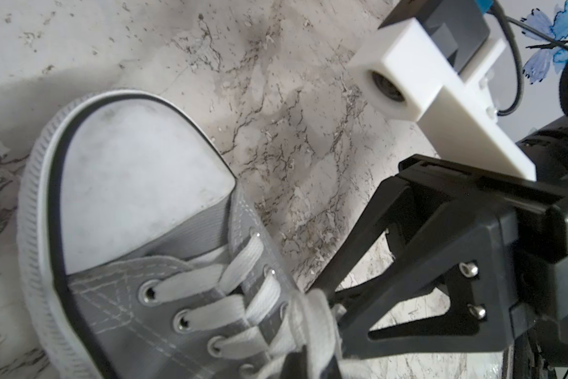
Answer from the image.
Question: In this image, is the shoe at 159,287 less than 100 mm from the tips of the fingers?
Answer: Yes

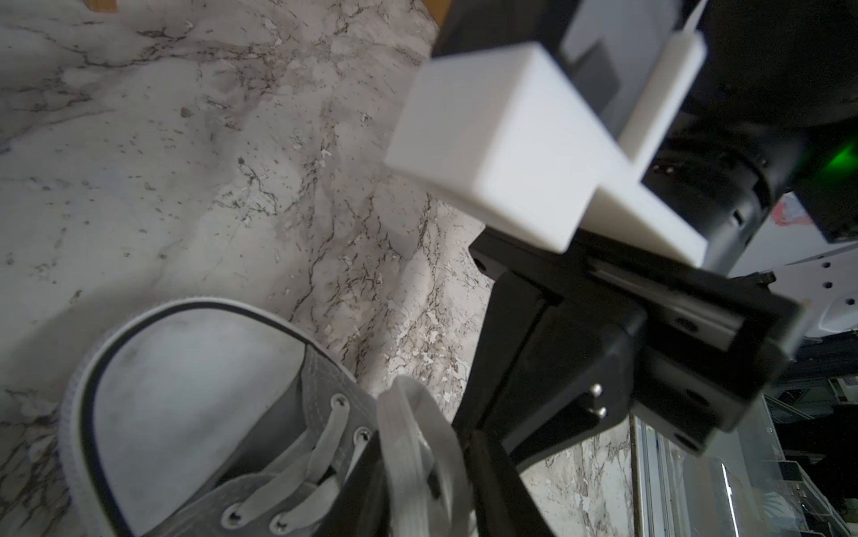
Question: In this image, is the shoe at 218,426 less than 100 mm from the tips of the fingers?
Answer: Yes

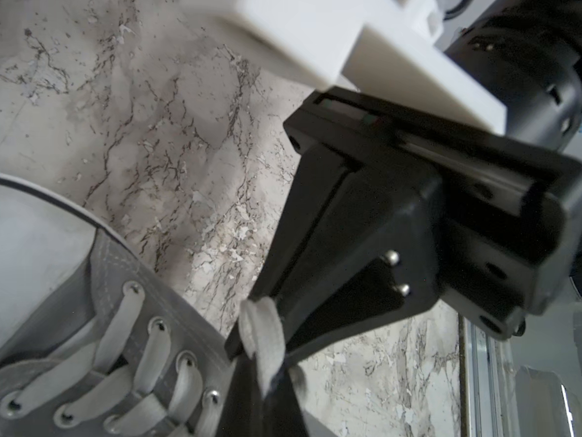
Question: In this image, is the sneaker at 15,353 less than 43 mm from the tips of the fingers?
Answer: No

